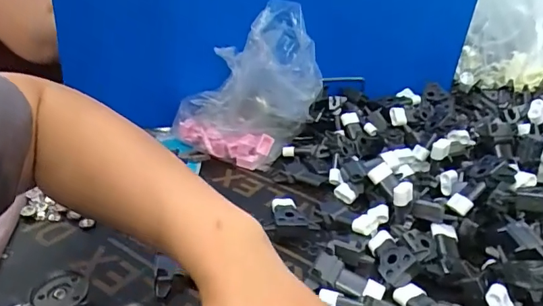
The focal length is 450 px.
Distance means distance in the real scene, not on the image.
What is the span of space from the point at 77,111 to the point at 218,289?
0.175 metres

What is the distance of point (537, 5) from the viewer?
841 millimetres

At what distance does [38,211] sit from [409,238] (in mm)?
381

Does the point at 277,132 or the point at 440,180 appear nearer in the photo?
the point at 440,180

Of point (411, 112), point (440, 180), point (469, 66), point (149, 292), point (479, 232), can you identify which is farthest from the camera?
point (469, 66)

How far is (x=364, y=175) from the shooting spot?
53.8 centimetres

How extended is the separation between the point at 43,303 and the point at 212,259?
178 mm

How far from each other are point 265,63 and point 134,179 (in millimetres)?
282

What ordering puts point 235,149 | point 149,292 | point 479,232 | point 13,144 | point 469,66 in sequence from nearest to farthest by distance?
point 13,144 → point 149,292 → point 479,232 → point 235,149 → point 469,66

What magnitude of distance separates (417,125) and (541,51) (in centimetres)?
48.4

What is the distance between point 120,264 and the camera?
16.43 inches

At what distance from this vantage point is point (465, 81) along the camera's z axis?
876 mm

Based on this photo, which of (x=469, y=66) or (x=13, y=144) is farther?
(x=469, y=66)

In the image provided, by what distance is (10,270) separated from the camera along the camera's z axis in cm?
41.0

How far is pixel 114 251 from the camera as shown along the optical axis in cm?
43.2

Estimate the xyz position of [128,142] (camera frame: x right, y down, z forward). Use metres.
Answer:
(-0.101, -0.007, 0.318)

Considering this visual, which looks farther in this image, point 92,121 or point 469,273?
point 469,273

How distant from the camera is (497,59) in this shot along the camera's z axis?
0.901 m

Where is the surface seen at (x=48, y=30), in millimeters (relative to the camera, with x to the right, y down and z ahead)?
(-441, -242, 888)

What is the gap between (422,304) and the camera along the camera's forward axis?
1.295 ft

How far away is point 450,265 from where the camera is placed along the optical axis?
428 mm

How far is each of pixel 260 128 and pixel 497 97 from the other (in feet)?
1.659

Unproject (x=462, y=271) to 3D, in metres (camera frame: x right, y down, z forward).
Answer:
(0.176, 0.109, 0.425)
